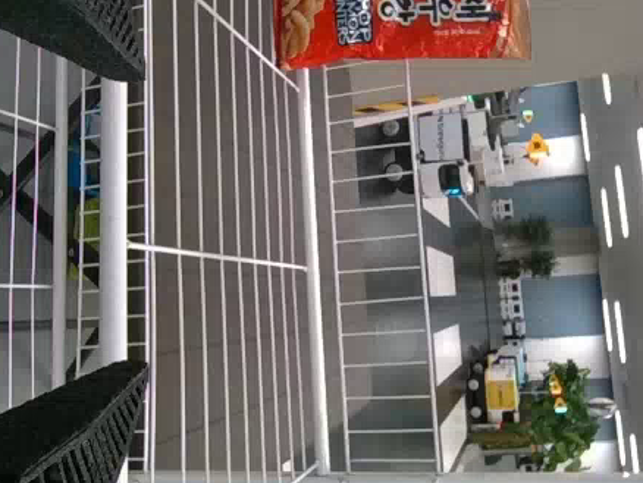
Give me the depth of the spot at [502, 476].
around 0.435 m

Work out how far the spot at [386, 11] is from the camera's viewpoint.
around 0.460 m

what is distance of the spot at [341, 480] to the camera
around 0.464 m

Which of the spot at [110, 162] and the spot at [379, 12] is at the greater distance from the camera?
the spot at [379, 12]

Compute the depth of the spot at [316, 35] in camera coordinates.
around 0.471 m

How far does the camera sit from the spot at [309, 60]?
around 0.479 m

Could you tell me how far apart the spot at [316, 35] and the spot at [341, 480] really are?
around 0.360 m

